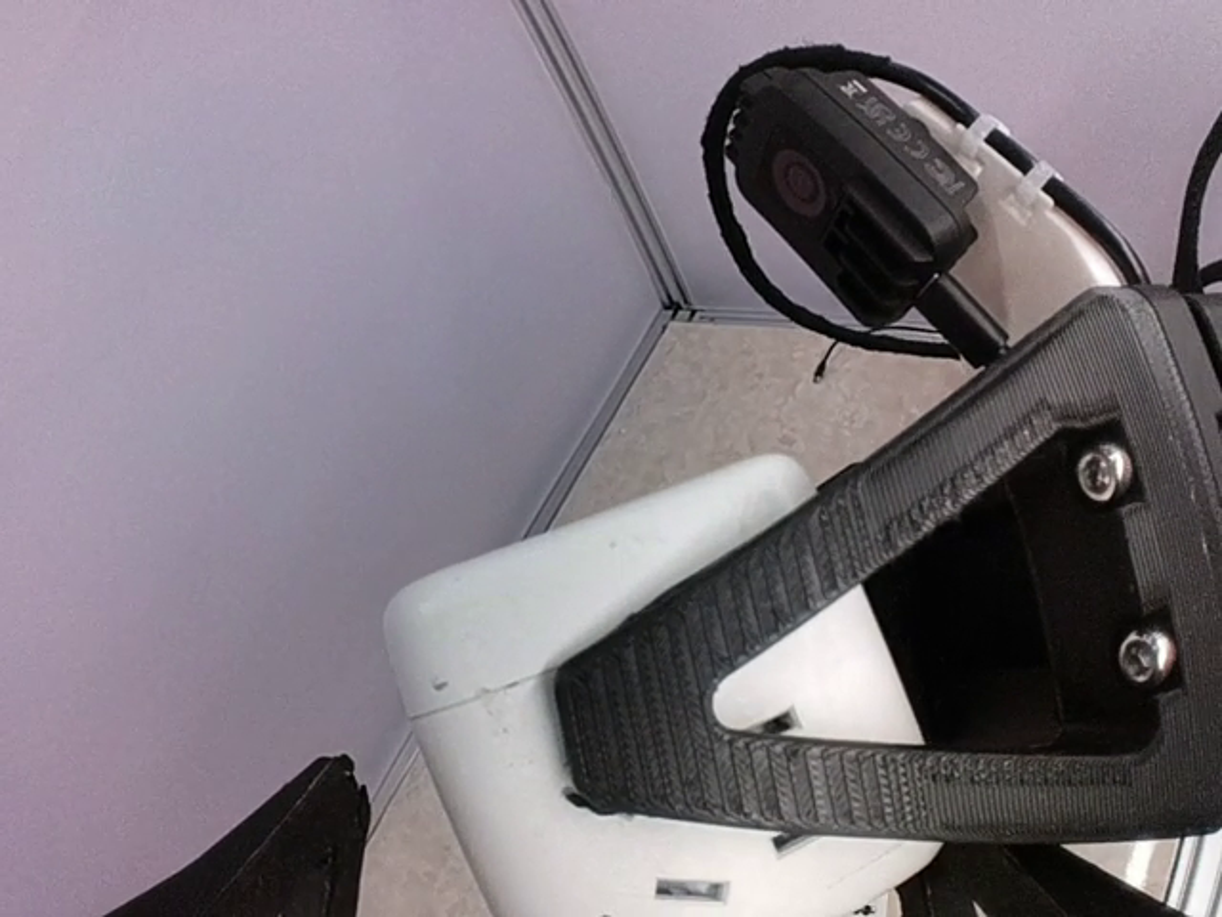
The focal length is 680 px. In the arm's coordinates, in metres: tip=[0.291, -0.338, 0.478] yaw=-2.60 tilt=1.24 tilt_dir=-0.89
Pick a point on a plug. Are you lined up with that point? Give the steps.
Plug: pixel (478, 631)
Spot straight below the gripper: (621, 793)
Gap right in the image: about 0.004 m
Gap up in the image: about 0.005 m
Image right, in the arm's axes = (cos(yaw), sin(yaw)) = (cos(-2.60), sin(-2.60)) = (-0.857, -0.516)
Image up, in the arm's axes = (-sin(yaw), cos(yaw)) = (0.516, -0.857)
Move = gap right * image right + gap up * image up = 0.004 * (-0.857, -0.516) + 0.005 * (0.516, -0.857) = (-0.001, -0.006) m
New position = tip + move = (0.291, -0.338) + (-0.001, -0.006) = (0.290, -0.344) m
Distance to move = sqrt((-0.001)^2 + (-0.006)^2) = 0.006 m
Lined up (within 0.02 m)? 0.006 < 0.02, so yes
